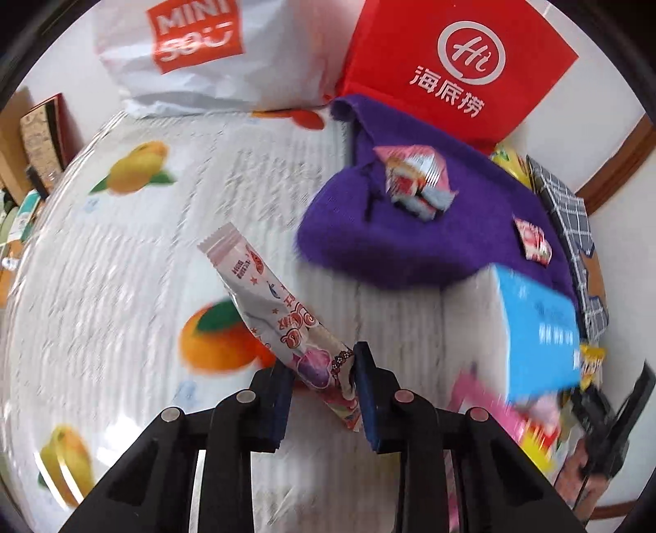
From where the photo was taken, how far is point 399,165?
15.2 cm

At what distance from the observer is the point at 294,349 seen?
0.100m

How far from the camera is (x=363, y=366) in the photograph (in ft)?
0.321

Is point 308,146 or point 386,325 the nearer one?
point 386,325

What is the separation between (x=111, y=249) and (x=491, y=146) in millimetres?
431

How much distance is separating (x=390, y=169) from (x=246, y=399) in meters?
0.158

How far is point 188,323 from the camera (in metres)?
0.126

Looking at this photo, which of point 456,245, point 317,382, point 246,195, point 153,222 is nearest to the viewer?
point 317,382

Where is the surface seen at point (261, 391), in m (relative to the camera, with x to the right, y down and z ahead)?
(-0.022, 0.038, 0.082)

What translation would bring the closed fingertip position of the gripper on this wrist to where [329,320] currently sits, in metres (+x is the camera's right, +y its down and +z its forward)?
(0.004, -0.014, 0.019)

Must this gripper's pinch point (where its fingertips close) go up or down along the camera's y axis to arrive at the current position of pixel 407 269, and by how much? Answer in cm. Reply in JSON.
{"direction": "up", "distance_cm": 4.4}

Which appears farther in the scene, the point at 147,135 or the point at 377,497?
the point at 147,135

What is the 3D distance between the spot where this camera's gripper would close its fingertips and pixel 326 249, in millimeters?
60

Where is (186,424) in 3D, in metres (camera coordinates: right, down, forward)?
(-0.045, 0.046, 0.064)

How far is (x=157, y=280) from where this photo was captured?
129mm

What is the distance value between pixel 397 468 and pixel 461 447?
0.284 feet

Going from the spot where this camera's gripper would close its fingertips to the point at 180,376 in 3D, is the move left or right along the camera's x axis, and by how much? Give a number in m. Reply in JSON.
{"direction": "left", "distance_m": 0.077}

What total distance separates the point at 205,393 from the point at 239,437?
0.070 metres

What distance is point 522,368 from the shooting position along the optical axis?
0.347ft

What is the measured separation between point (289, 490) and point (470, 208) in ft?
0.996

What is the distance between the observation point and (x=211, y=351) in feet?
0.407

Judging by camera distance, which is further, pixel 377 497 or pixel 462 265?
pixel 462 265

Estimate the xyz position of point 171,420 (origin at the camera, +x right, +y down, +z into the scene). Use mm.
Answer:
(-47, 42, 60)

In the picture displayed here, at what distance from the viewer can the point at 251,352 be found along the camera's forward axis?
130 mm

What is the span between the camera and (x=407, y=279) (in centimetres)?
15.5

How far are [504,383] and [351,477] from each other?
101mm

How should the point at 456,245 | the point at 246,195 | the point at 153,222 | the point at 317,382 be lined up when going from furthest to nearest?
the point at 456,245, the point at 246,195, the point at 153,222, the point at 317,382
